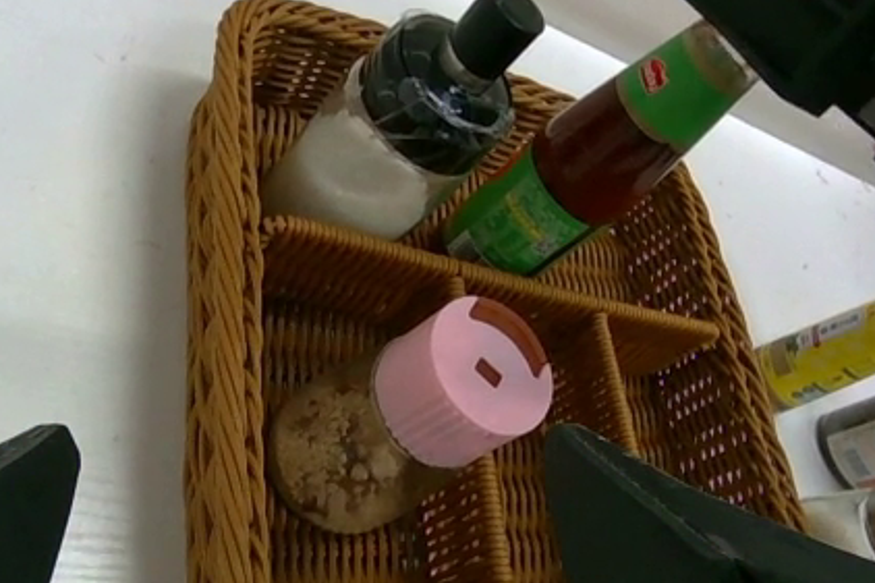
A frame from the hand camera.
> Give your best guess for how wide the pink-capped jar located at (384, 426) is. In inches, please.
1.9 inches.
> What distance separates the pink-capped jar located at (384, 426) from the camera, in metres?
0.262 metres.
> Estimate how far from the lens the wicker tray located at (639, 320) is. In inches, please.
15.3 inches.
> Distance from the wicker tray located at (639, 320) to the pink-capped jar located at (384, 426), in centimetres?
18.8 centimetres.
